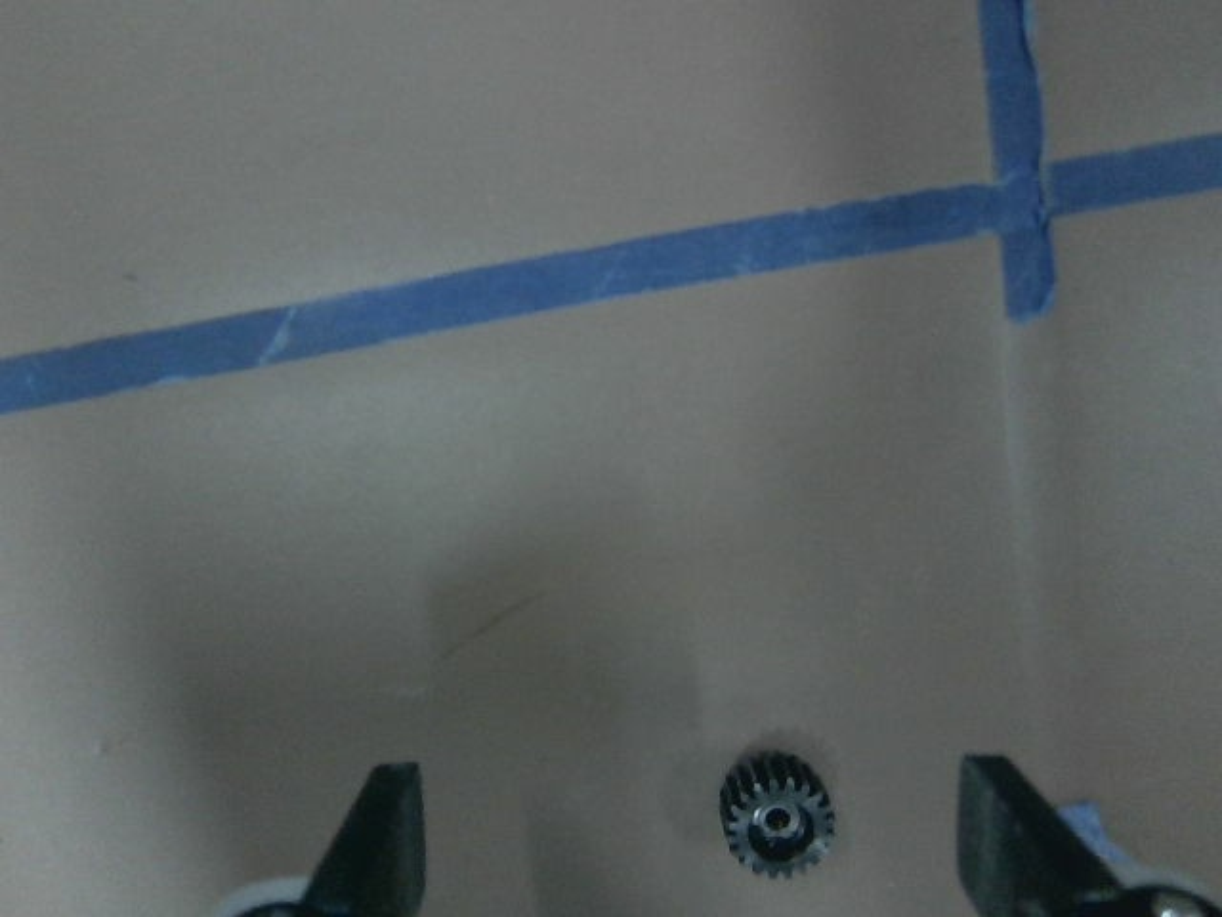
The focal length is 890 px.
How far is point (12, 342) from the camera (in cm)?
16.5
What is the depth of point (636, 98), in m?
0.16
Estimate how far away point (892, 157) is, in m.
0.16
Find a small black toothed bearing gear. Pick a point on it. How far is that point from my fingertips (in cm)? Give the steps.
Where the fingertips would meet: at (684, 779), depth ≈ 16.0 cm
Small black toothed bearing gear: at (778, 820), depth ≈ 18.1 cm
Forward = object depth - fingertip depth = 18.1 - 16.0 = 2.1 cm
Right of the fingertips ≈ 2.1 cm
Down from the fingertips ≈ 1.6 cm
Straight-line distance = √(forward² + right² + down²) = √(2.1² + 2.1² + 1.6²) = 3.4 cm
